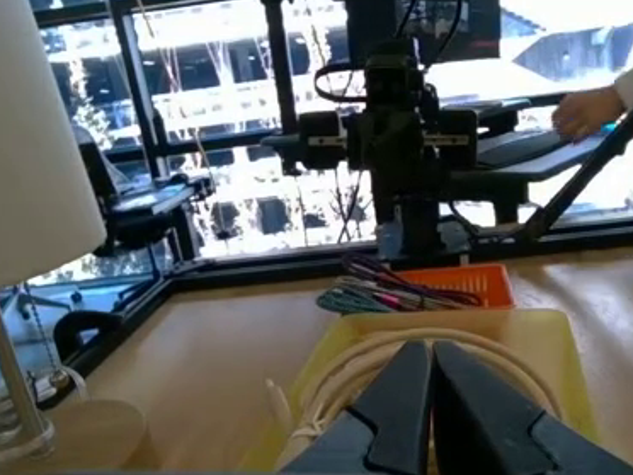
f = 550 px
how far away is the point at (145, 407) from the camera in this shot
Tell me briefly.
The depth is 503 millimetres.
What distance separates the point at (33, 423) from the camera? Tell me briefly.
392 millimetres, roughly.
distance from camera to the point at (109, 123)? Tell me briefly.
The point at (109, 123) sits about 3668 millimetres away.
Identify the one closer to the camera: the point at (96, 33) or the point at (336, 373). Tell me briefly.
The point at (336, 373), it seems.
